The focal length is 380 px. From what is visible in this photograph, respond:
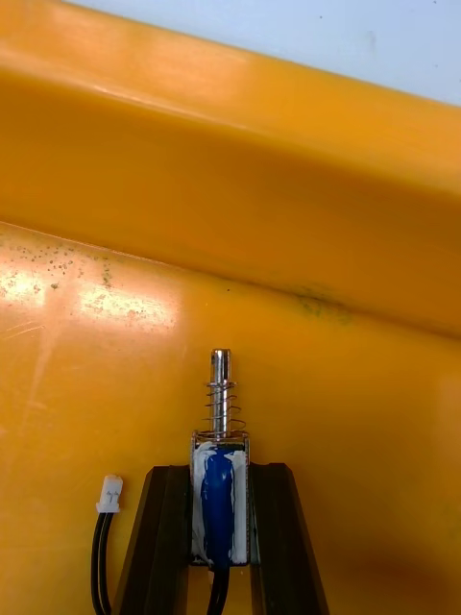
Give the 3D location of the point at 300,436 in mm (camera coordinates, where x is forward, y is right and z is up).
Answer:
(110, 23, -41)

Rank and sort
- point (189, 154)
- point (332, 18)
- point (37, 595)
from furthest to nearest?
point (332, 18), point (37, 595), point (189, 154)

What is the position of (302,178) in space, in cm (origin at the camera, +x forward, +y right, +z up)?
(6.2, 1.3, 2.0)

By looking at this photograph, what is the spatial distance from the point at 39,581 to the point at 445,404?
0.409 feet

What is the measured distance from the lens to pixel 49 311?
0.11 meters

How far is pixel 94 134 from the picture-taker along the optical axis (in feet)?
0.21

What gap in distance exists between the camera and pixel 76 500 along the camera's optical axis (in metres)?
0.10

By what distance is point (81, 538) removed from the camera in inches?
3.97

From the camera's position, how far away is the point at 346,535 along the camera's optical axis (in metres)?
0.10

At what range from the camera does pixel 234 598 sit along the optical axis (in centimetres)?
10.0

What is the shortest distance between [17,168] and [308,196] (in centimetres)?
6.3

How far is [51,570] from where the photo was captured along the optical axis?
9.9cm

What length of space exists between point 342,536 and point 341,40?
0.561 ft

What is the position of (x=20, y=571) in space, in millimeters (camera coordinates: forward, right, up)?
(98, -53, -72)

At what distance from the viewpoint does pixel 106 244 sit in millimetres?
115

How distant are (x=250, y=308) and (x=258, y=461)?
0.146ft

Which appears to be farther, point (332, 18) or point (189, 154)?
point (332, 18)

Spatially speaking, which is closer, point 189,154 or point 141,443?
point 189,154

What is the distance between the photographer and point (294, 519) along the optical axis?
80 millimetres

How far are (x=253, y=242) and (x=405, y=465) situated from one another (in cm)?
8.1

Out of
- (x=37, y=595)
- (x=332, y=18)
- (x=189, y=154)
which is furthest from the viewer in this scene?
(x=332, y=18)

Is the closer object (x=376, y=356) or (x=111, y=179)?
(x=111, y=179)

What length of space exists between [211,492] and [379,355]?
65 millimetres
